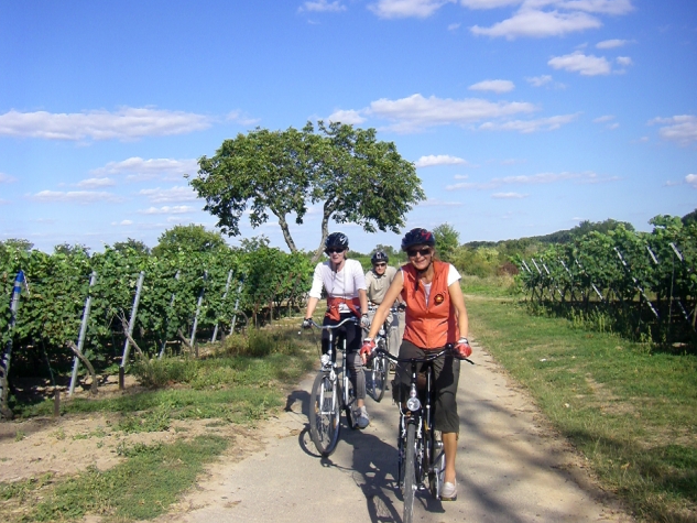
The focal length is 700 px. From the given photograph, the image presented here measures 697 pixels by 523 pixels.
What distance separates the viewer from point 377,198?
42814mm

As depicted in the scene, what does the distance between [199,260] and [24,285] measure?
19.1ft

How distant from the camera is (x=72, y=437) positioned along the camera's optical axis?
7.11 meters

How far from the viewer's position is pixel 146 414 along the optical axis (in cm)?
811

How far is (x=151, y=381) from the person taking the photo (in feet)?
33.1

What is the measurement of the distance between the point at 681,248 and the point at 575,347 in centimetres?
290

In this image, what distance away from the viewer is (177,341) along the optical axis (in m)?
14.6

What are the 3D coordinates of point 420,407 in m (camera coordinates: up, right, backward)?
(-1.02, 0.50, -4.86)

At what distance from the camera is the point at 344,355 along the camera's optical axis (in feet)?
24.6

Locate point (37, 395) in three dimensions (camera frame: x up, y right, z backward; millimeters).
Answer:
(-1944, -4494, -10111)

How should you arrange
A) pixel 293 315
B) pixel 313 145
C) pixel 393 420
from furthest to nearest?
1. pixel 313 145
2. pixel 293 315
3. pixel 393 420

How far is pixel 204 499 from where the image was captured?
542 centimetres

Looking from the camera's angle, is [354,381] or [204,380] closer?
[354,381]

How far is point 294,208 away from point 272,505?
37.3 meters

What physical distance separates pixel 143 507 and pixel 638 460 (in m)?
4.18

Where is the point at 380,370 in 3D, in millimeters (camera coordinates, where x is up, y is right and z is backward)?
(-1494, 437, -9569)

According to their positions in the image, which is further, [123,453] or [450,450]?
[123,453]

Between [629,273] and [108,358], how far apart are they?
11915mm

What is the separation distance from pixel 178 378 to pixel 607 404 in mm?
6001

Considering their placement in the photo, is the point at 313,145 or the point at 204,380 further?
the point at 313,145

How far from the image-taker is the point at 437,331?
520cm

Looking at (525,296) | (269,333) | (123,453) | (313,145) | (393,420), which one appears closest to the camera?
(123,453)

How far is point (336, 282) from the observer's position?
7.61 metres
